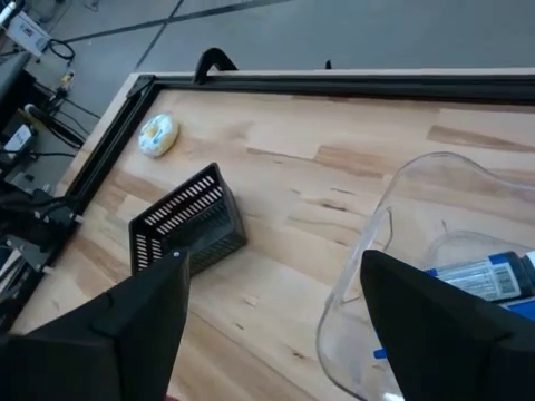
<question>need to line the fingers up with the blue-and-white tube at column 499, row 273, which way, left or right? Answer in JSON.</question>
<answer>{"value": "right"}</answer>
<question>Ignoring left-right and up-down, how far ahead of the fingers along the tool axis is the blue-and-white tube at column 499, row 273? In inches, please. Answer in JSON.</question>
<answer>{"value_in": 4.9}</answer>
